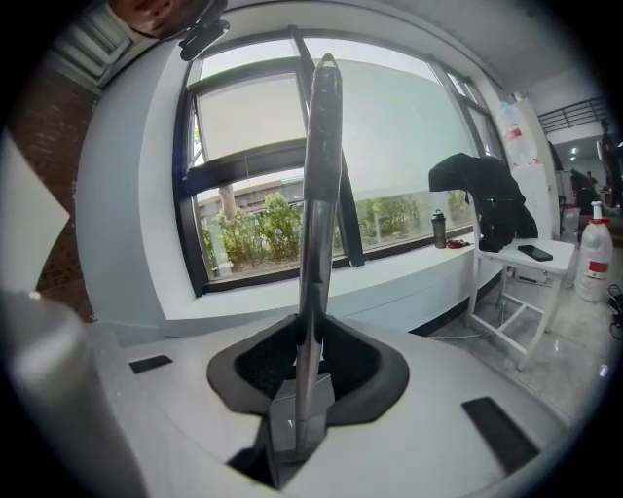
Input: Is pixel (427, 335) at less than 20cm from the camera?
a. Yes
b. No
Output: b. No
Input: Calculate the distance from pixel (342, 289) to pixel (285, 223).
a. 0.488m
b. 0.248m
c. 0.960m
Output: a. 0.488m
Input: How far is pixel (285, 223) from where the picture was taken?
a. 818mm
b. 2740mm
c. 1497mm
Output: a. 818mm
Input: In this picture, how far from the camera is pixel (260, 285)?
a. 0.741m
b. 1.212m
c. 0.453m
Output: a. 0.741m
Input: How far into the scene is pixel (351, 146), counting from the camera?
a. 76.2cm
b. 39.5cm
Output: a. 76.2cm
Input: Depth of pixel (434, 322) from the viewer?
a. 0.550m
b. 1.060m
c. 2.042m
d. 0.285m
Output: a. 0.550m
